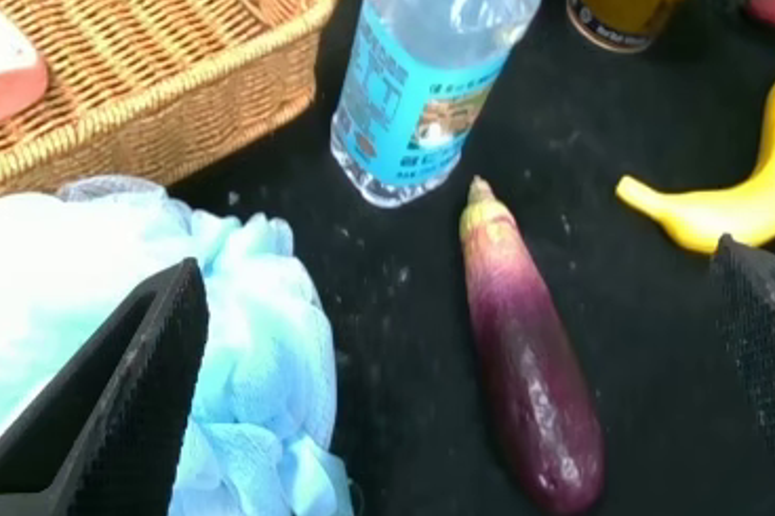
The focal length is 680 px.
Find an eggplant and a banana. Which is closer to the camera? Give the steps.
Eggplant: pixel (548, 432), depth ≈ 28.2 cm
Banana: pixel (748, 211), depth ≈ 37.2 cm
Comparison: 28.2 < 37.2
Answer: eggplant
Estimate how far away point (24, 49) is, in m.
0.294
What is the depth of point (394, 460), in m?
0.295
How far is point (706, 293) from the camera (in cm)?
37.3
